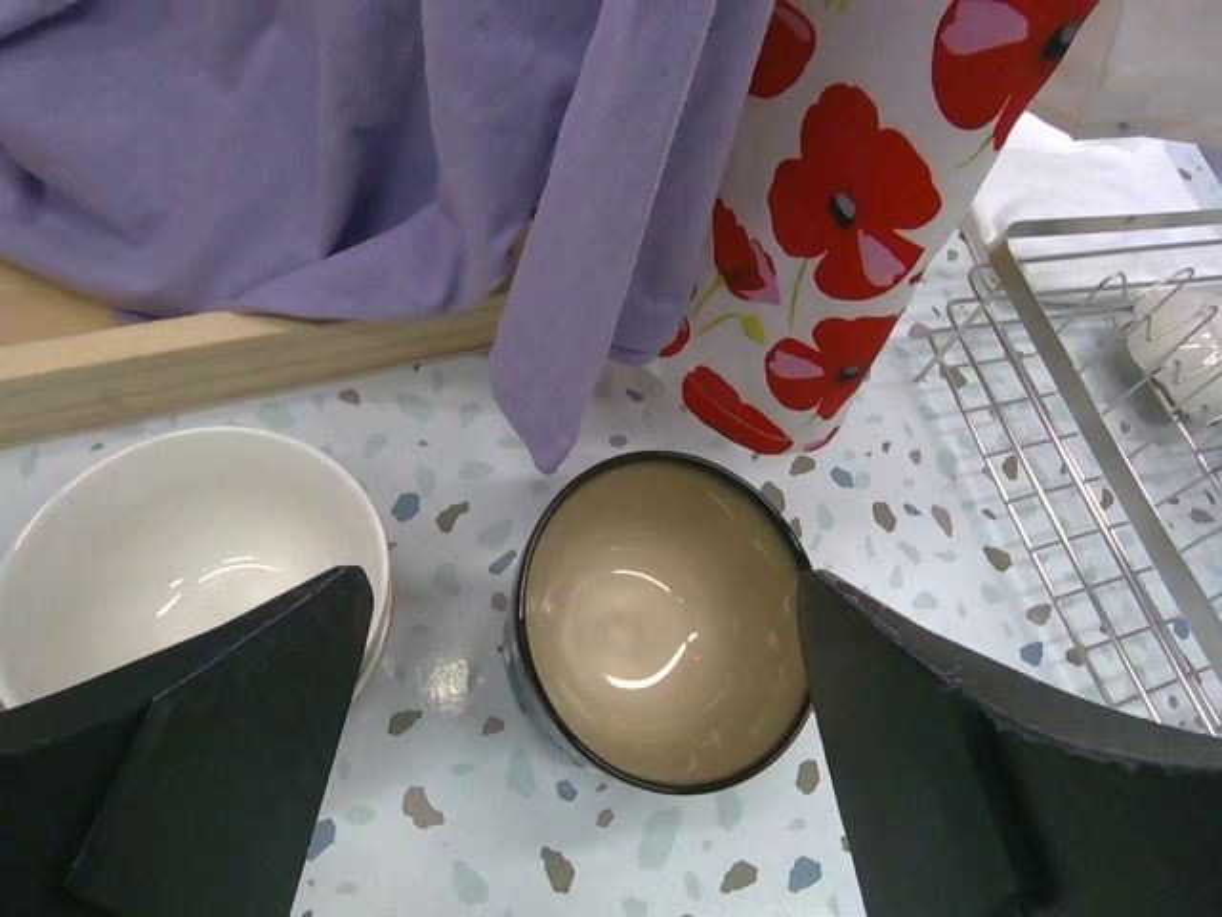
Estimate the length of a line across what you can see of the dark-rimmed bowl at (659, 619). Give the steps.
True size ≈ 12.1 cm
Edge pixels: (657, 451), (657, 791)
Size in the image = 791 - 451 = 340 px
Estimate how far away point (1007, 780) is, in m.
0.070
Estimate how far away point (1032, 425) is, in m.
0.498
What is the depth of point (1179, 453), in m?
0.524
